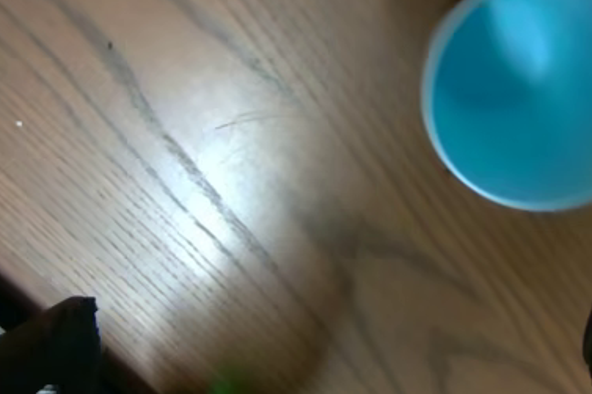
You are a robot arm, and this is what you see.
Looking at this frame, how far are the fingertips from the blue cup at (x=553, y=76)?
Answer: Around 7.0 inches, I'd say.
